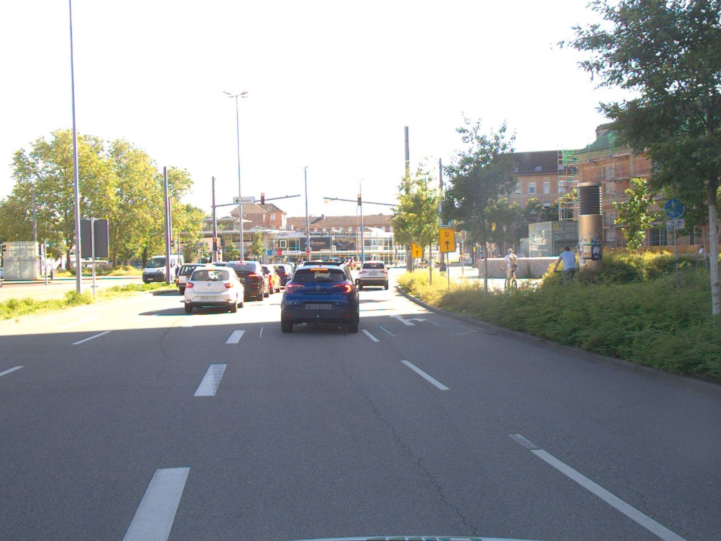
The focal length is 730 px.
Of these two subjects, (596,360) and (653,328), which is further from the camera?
(596,360)

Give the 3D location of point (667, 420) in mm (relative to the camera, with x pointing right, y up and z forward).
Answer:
(3055, -1421, 7155)

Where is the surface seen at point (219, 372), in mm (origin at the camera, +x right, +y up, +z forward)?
(-2036, -1401, 10610)

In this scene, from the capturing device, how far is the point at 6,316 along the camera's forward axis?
780 inches

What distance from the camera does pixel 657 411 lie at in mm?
7530

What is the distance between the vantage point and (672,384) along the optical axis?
9.21 meters

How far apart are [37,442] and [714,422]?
634 centimetres

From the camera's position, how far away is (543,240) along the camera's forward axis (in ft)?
205

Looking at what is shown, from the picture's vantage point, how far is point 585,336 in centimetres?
1216

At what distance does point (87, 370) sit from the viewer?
11.0 metres

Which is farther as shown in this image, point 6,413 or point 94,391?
point 94,391

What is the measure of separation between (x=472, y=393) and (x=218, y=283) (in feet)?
52.2

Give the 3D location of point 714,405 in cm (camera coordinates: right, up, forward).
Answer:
(388, -141, 784)

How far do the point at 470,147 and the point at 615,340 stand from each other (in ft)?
37.1

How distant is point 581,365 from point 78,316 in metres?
16.4

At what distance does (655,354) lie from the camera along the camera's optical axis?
998 cm

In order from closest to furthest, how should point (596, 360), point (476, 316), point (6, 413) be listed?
point (6, 413) < point (596, 360) < point (476, 316)

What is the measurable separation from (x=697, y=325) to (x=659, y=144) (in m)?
2.37

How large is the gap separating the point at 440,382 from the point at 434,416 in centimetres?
224

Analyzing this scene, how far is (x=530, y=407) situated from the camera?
785cm

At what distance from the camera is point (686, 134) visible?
29.4 feet

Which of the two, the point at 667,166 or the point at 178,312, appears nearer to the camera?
the point at 667,166

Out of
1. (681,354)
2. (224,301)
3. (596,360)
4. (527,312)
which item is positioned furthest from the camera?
(224,301)
